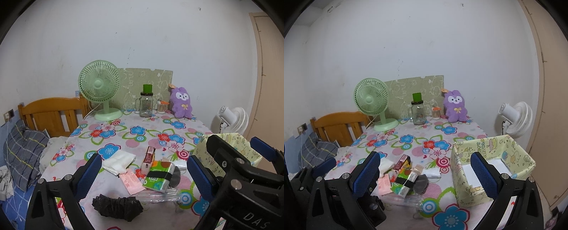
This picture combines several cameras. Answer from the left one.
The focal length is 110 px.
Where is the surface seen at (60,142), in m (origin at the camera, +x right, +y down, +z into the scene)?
(-0.477, 0.150, 0.496)

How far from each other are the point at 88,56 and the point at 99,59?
0.089m

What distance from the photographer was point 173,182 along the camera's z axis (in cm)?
22.1

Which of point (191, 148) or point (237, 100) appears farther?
point (237, 100)

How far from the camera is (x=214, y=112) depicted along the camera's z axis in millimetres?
827

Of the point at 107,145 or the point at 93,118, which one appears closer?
the point at 107,145

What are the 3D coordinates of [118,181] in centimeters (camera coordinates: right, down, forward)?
(-6.3, 17.4, 24.5)

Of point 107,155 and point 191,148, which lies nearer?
point 107,155

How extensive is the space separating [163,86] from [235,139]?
0.557m

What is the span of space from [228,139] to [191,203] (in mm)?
254

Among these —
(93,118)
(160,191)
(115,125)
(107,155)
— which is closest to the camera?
(160,191)

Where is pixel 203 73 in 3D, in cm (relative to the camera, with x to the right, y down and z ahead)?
(46.1, -32.8, 70.0)

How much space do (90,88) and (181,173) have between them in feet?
1.657

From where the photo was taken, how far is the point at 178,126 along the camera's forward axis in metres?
0.545

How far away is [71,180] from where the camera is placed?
59 mm

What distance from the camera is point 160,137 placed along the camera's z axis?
45.4 cm

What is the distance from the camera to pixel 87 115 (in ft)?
2.124

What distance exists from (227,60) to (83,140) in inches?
46.07

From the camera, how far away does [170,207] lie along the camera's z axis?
0.579 ft

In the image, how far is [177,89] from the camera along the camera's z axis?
0.704m

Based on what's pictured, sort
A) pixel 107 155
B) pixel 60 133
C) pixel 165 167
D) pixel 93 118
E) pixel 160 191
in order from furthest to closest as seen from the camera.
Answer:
pixel 60 133, pixel 93 118, pixel 107 155, pixel 165 167, pixel 160 191

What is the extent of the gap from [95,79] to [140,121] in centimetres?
31.3

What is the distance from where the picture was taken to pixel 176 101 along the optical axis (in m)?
0.663
